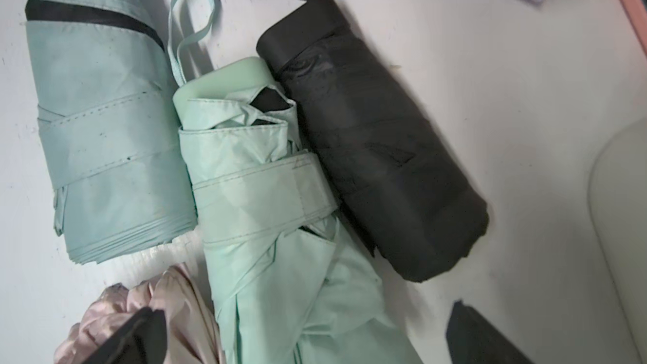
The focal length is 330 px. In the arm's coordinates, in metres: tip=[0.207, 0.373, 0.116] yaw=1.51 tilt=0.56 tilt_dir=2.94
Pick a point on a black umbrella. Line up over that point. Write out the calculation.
Black umbrella: at (372, 162)
Going straight down, the gripper lands at: (295, 267)
Offset right in the picture ~ 0.041 m
Offset up in the picture ~ 0.045 m
Picture right, in the arm's axes = (cos(yaw), sin(yaw)) = (cos(1.51), sin(1.51)) = (0.061, 0.998)
Picture up, in the arm's axes = (-sin(yaw), cos(yaw)) = (-0.998, 0.061)
Move = offset right * picture right + offset up * picture up = 0.041 * (0.061, 0.998) + 0.045 * (-0.998, 0.061) = (-0.042, 0.044) m
New position = tip + move = (0.207, 0.373) + (-0.042, 0.044) = (0.165, 0.417) m
Length of the move = sqrt((-0.042)**2 + 0.044**2) = 0.061 m
Lined up already (within 0.02 m)? 0.061 >= 0.02, so no
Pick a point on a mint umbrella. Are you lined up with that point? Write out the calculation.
Mint umbrella: at (275, 201)
Going straight down, the gripper lands at: (295, 267)
Offset right in the picture ~ -0.009 m
Offset up in the picture ~ 0.028 m
Picture right, in the arm's axes = (cos(yaw), sin(yaw)) = (cos(1.51), sin(1.51)) = (0.061, 0.998)
Picture up, in the arm's axes = (-sin(yaw), cos(yaw)) = (-0.998, 0.061)
Move = offset right * picture right + offset up * picture up = -0.009 * (0.061, 0.998) + 0.028 * (-0.998, 0.061) = (-0.028, -0.007) m
New position = tip + move = (0.207, 0.373) + (-0.028, -0.007) = (0.179, 0.366) m
Length of the move = sqrt((-0.028)**2 + (-0.007)**2) = 0.029 m
Lined up (within 0.02 m)? 0.029 >= 0.02, so no
